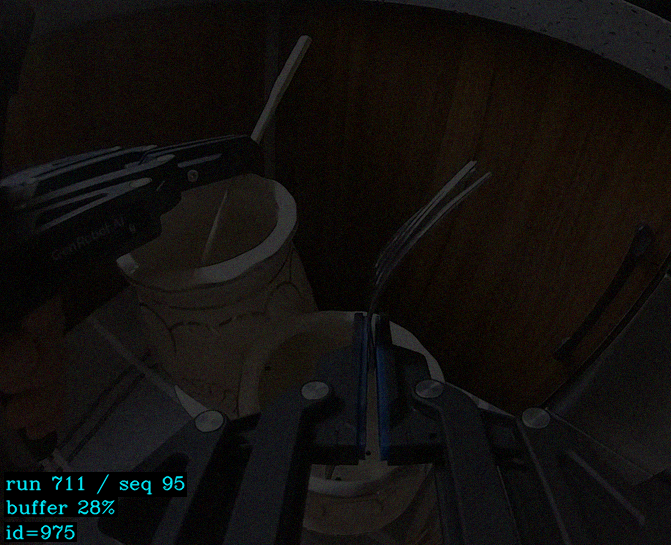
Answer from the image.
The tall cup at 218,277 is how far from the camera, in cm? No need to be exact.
11 cm
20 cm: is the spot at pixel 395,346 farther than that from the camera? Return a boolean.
false
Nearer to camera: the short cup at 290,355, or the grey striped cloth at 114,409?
the short cup
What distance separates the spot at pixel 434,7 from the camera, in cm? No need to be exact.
18 cm
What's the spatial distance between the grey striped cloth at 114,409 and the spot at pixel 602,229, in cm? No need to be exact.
39 cm
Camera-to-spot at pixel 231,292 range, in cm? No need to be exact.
12 cm
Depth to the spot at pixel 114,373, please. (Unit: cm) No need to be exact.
23 cm
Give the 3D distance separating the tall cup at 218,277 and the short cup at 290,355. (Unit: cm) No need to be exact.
5 cm
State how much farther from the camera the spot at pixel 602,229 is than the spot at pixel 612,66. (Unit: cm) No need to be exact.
7 cm
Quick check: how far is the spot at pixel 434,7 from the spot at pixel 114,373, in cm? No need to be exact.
37 cm
